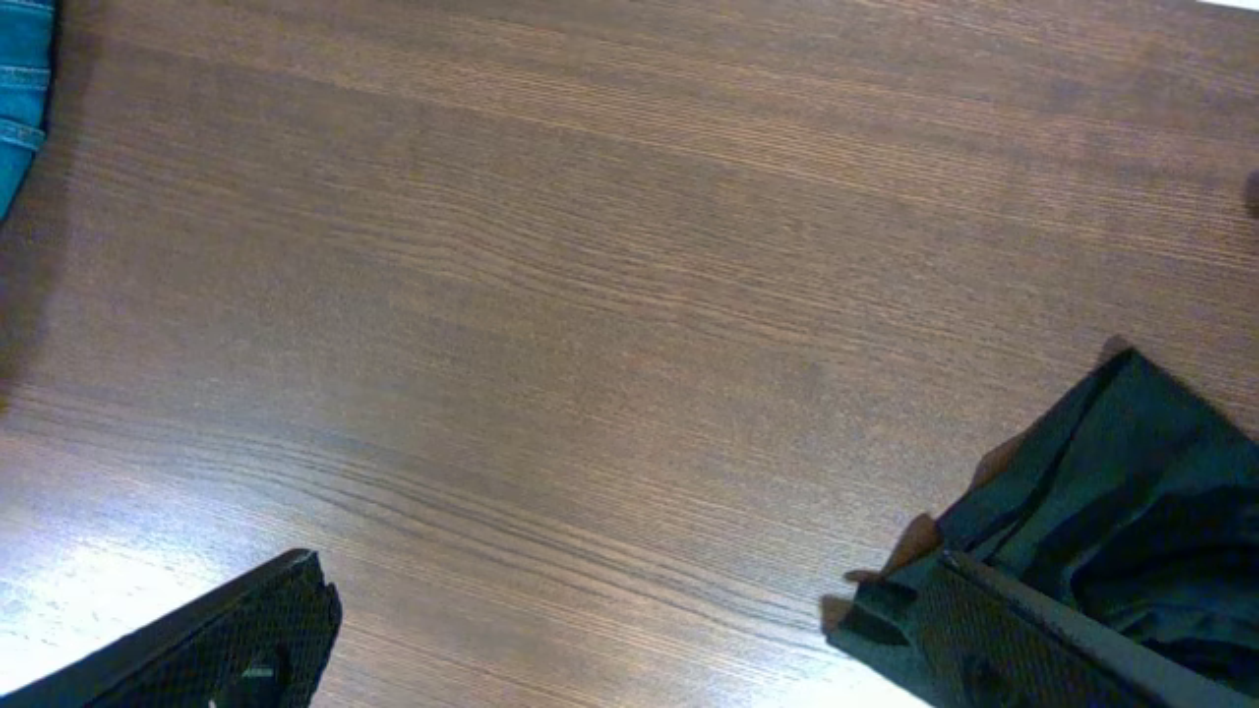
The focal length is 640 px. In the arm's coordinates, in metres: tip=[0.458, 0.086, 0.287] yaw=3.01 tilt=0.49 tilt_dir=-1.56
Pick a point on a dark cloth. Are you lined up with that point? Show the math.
Dark cloth: pixel (1112, 520)
Spot straight below the gripper: (663, 437)
Gap right in the image ≈ 0.247 m
Gap up in the image ≈ -0.041 m
Image right, in the arm's axes = (cos(yaw), sin(yaw)) = (cos(3.01), sin(3.01)) = (-0.991, 0.131)
Image up, in the arm's axes = (-sin(yaw), cos(yaw)) = (-0.131, -0.991)
Move = gap right × image right + gap up × image up = 0.247 × (-0.991, 0.131) + (-0.041) × (-0.131, -0.991) = (-0.239, 0.073) m
Goal = tip + move = (0.458, 0.086) + (-0.239, 0.073) = (0.219, 0.159) m
Distance to move = √((-0.239)² + 0.073²) = 0.250 m
Lined up (within 0.02 m)? 0.250 ≥ 0.02, so no
